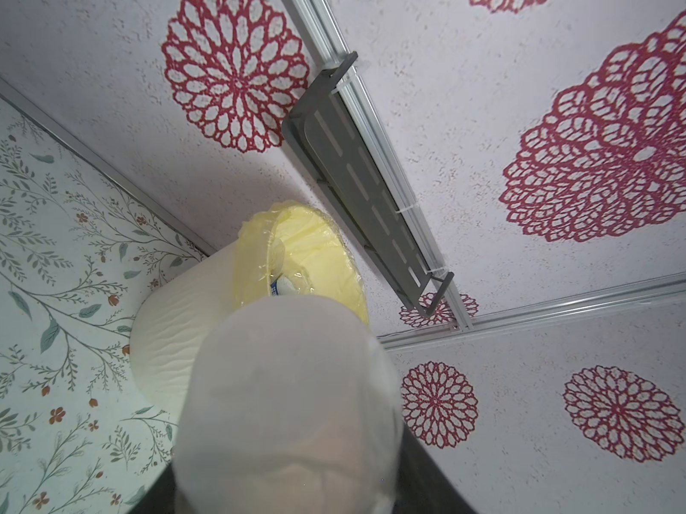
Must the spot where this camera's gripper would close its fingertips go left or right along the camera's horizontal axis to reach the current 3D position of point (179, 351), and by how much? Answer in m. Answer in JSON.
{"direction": "left", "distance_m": 0.195}

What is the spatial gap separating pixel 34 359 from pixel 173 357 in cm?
16.1

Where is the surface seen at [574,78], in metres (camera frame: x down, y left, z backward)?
(-0.217, -0.294, -0.417)

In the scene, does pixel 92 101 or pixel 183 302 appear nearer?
pixel 183 302

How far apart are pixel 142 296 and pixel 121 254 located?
2.88 inches

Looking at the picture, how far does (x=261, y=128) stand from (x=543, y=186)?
19.20 inches

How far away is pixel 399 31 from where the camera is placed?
0.368 m

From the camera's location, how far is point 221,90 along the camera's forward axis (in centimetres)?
40.3

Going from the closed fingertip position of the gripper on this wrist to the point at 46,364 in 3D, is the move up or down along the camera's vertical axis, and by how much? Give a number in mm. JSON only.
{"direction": "down", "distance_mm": 76}

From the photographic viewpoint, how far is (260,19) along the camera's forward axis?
1.138 feet

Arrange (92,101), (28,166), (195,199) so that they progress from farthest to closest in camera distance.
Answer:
(195,199)
(92,101)
(28,166)

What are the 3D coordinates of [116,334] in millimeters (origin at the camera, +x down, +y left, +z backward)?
(111, 343, -394)

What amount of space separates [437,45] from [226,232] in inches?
19.42

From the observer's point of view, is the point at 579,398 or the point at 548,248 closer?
the point at 548,248

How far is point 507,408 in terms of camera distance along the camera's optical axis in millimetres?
771

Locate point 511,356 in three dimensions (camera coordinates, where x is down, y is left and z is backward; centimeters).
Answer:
(24.3, -43.2, -82.4)

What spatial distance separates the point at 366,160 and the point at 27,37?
19.45 inches

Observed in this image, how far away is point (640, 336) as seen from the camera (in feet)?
2.407

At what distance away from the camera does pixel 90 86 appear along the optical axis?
1.249 ft

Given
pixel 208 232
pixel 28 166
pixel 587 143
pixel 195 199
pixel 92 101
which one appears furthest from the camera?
pixel 208 232

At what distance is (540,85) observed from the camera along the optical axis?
42.2 cm

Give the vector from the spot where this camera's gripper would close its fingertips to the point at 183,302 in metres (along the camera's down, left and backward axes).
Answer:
(0.006, 0.196, -0.260)

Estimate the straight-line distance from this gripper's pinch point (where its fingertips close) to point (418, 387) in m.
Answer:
0.887

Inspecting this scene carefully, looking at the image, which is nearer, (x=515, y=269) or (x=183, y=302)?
(x=183, y=302)

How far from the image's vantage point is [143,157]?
0.473 meters

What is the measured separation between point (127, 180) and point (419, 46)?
1.739ft

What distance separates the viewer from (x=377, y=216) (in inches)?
20.07
